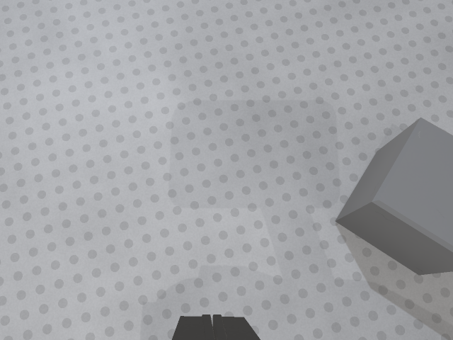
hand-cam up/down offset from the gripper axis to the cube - Up by 33 mm
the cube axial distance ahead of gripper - 35 mm
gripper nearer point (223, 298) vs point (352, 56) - Point (223, 298)
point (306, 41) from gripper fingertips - 164 mm
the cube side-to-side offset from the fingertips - Right by 78 mm
